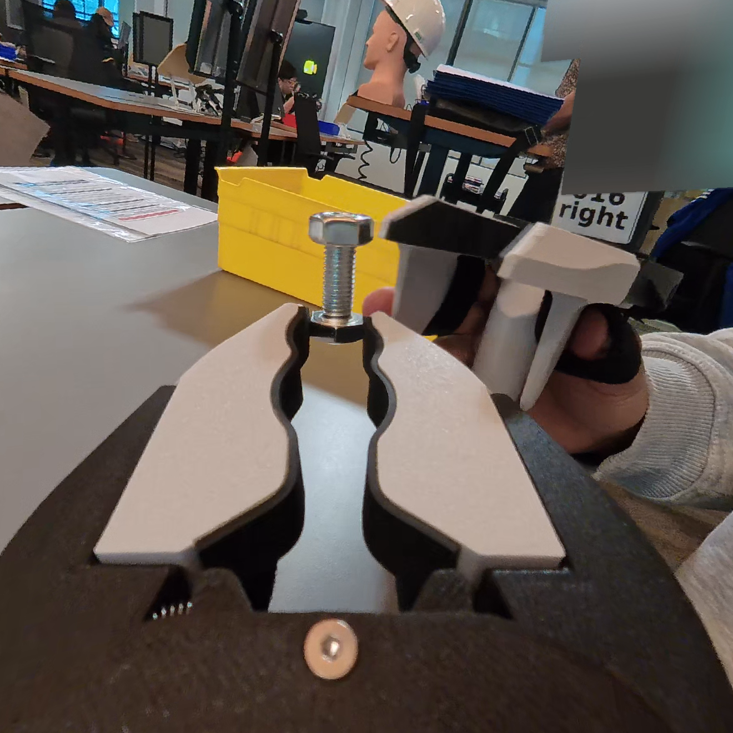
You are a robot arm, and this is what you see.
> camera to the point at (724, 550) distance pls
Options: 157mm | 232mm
232mm
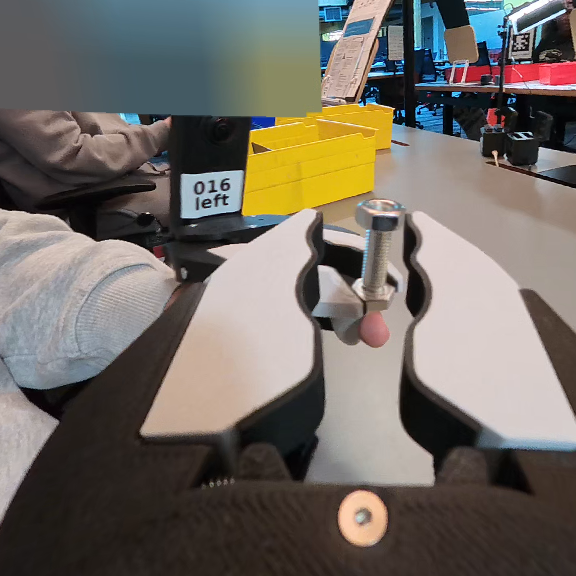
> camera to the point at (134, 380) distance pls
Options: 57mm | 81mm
81mm
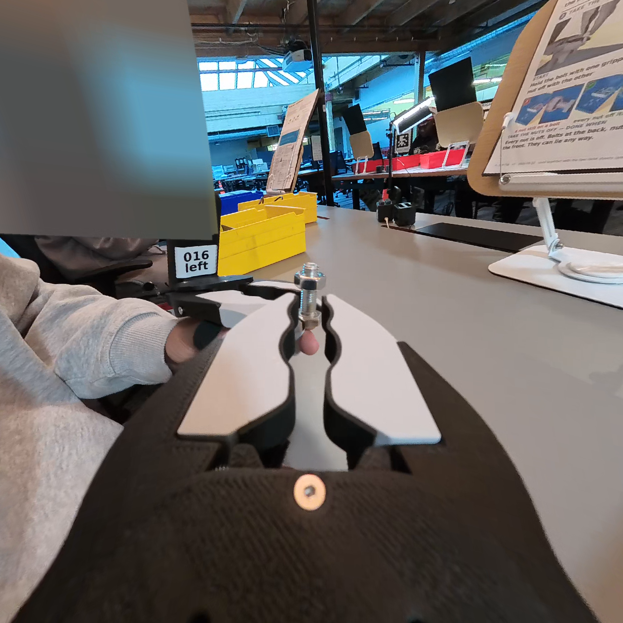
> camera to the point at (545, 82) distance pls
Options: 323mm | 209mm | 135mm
323mm
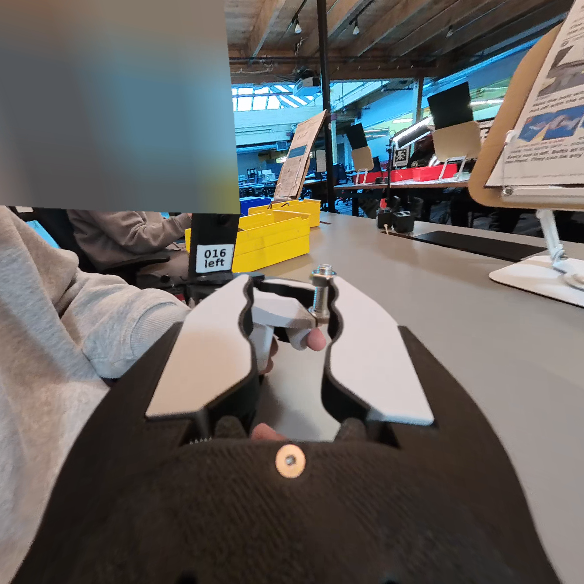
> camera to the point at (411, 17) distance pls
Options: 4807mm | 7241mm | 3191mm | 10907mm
4807mm
